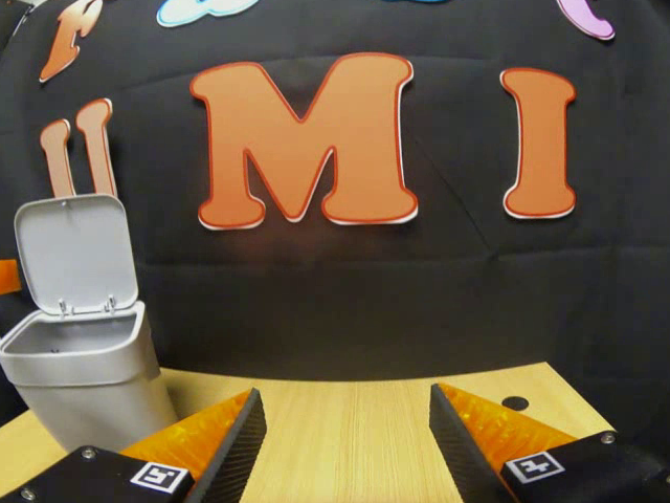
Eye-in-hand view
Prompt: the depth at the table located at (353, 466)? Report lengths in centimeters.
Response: 42.6 cm.

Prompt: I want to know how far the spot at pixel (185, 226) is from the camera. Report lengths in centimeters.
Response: I'd estimate 57.5 cm.

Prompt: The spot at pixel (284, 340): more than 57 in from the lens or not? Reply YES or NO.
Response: NO

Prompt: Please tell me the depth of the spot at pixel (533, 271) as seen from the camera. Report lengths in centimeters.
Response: I'd say 60.7 cm.

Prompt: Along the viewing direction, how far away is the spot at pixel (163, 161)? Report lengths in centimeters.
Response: Roughly 52.6 cm.

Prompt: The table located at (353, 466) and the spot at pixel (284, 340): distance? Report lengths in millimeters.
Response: Best guess: 319 mm.

